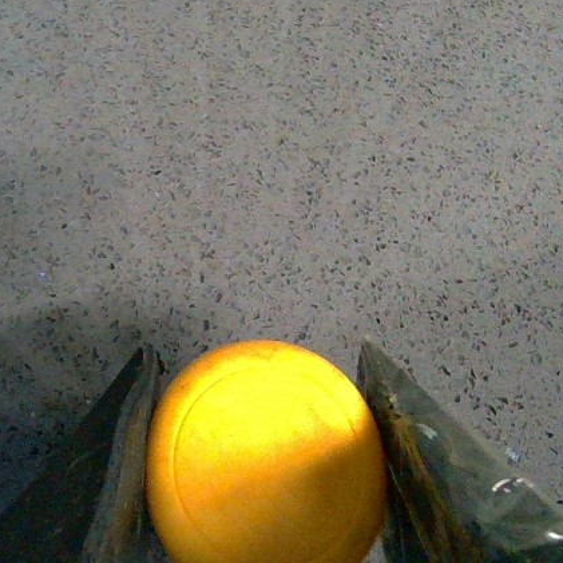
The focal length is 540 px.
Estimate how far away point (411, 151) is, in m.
0.200
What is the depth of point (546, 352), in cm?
16.1
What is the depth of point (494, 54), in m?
0.231
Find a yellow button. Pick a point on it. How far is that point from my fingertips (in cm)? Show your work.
Where the fingertips would meet: pixel (252, 362), depth ~ 10.2 cm
Yellow button: pixel (266, 456), depth ~ 7.7 cm
Forward = object depth - fingertip depth = 7.7 - 10.2 = -2.5 cm
Right of the fingertips ~ 0.0 cm
Down from the fingertips ~ 0.8 cm
Total distance = sqrt(forward**2 + right**2 + down**2) = sqrt((-2.5)**2 + 0.0**2 + 0.8**2) = 2.6 cm
